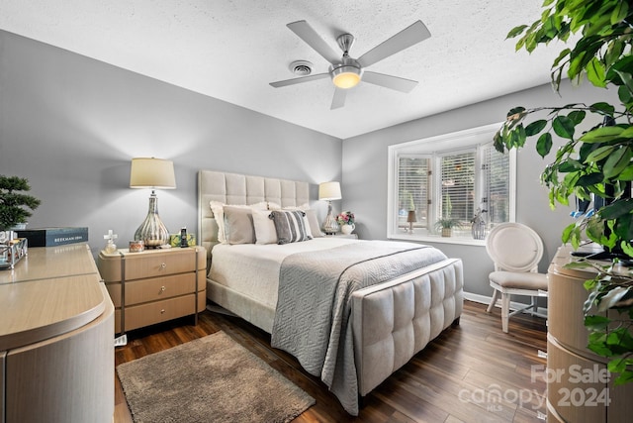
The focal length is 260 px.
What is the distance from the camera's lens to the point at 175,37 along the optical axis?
84.1 inches

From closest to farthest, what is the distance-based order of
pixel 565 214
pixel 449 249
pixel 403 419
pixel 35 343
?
pixel 35 343 < pixel 403 419 < pixel 565 214 < pixel 449 249

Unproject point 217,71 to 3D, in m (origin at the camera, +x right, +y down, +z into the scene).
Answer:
(-1.02, -1.43, 2.64)

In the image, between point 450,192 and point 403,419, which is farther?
point 450,192

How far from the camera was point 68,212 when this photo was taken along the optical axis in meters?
2.33

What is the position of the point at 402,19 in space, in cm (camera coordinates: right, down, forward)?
(64, -145, 194)

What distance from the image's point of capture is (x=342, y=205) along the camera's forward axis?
4.99 meters

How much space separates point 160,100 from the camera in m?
2.86

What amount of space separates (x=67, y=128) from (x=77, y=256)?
165 cm

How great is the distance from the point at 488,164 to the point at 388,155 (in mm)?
1417

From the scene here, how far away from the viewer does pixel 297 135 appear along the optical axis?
4223 millimetres

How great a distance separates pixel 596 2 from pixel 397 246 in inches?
86.3

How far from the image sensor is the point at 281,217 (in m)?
2.98

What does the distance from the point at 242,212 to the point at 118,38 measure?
1857mm

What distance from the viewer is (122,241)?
2.62 metres

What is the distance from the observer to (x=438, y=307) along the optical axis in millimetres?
2150

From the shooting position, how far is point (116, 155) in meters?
2.58

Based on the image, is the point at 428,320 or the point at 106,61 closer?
the point at 428,320

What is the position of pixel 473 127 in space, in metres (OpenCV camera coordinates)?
(2.05, -1.10, 3.36)

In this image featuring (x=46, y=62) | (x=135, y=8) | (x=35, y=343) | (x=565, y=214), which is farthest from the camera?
(x=565, y=214)

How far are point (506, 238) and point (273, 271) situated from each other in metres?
2.68

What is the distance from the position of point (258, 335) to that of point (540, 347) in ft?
7.97

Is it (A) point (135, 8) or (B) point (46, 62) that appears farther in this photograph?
(B) point (46, 62)
